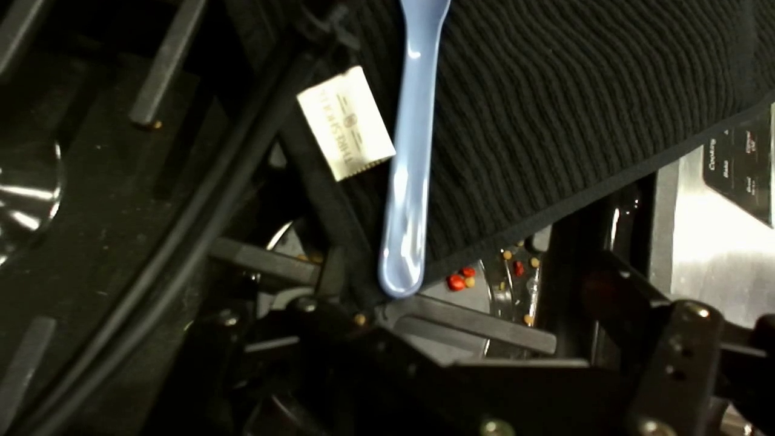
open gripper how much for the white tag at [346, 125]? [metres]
0.029
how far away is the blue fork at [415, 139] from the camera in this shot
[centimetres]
18.5
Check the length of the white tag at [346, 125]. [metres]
0.042
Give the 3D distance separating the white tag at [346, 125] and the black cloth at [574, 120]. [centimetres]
10.7
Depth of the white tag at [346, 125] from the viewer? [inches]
7.2
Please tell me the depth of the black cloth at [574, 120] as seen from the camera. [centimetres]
20.6
